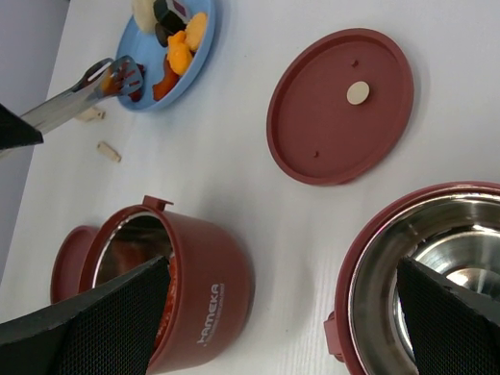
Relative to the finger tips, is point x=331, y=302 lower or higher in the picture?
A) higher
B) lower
B)
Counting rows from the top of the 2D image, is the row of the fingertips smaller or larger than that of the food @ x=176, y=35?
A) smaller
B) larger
B)
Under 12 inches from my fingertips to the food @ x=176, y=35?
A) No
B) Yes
A)
